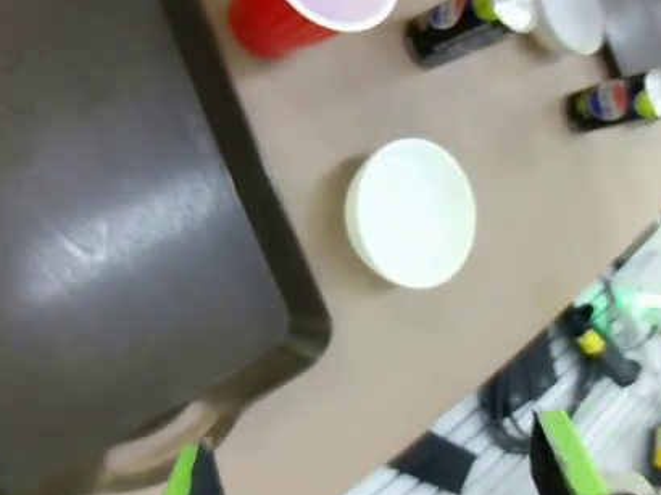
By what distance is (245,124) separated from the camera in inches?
15.18

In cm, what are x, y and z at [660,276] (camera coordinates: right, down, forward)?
(54.3, 5.4, 86.2)

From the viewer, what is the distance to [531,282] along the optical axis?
1.853ft

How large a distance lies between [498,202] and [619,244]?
0.733 ft

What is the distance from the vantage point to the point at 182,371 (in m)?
0.38

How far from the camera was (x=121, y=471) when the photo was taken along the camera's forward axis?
347mm

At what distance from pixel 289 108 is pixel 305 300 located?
14.5 centimetres

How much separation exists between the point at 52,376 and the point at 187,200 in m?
0.15

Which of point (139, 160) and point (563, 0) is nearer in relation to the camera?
point (139, 160)

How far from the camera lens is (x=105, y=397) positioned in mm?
355

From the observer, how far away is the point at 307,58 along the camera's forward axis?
1.461 ft

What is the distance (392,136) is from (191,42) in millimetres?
188

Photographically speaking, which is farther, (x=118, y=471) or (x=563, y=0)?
(x=563, y=0)

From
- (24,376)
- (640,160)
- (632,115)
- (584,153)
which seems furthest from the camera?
(640,160)

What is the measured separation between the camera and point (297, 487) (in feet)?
1.40

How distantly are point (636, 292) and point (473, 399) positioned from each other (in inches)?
15.23

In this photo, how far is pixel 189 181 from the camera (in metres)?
0.39

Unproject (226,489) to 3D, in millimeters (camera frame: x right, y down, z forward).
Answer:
(-76, 176, 398)

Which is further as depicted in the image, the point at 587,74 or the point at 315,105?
the point at 587,74

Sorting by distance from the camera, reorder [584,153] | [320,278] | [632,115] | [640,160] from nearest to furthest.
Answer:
[320,278] < [632,115] < [584,153] < [640,160]

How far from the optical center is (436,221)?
44.4 centimetres

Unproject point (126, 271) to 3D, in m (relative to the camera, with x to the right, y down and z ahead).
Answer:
(-0.133, 0.017, 0.366)

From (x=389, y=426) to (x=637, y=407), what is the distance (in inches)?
26.55
